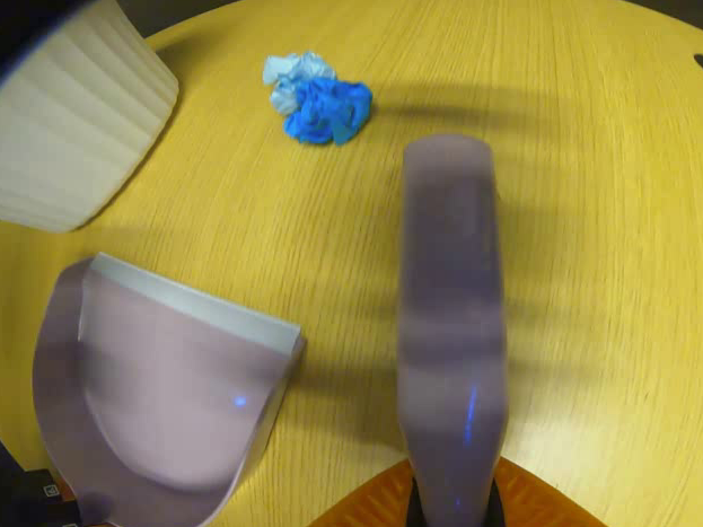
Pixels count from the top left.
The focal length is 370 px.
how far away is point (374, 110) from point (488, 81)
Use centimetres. 7.3 centimetres
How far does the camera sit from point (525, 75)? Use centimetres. 18.6 centimetres
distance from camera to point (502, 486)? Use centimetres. 9.2 centimetres
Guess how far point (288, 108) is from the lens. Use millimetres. 201 millimetres
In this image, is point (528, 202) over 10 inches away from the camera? No
